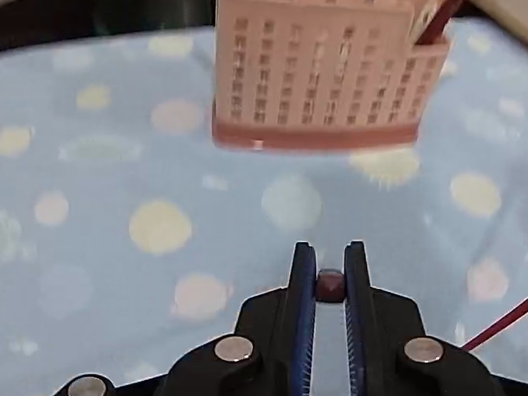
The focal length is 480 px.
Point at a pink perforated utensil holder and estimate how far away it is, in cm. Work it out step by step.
Pixel: (321, 66)
Edges: (216, 49), (445, 58)
Apparent size = sqrt((445 - 216)**2 + (58 - 49)**2) = 229 px
Actual size ~ 17.8 cm
Distance from the camera = focal length * actual size / apparent size = 480 * 17.8 / 229 = 37.3 cm
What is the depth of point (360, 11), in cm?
32.3
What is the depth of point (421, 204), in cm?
39.2
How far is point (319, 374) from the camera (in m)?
0.281
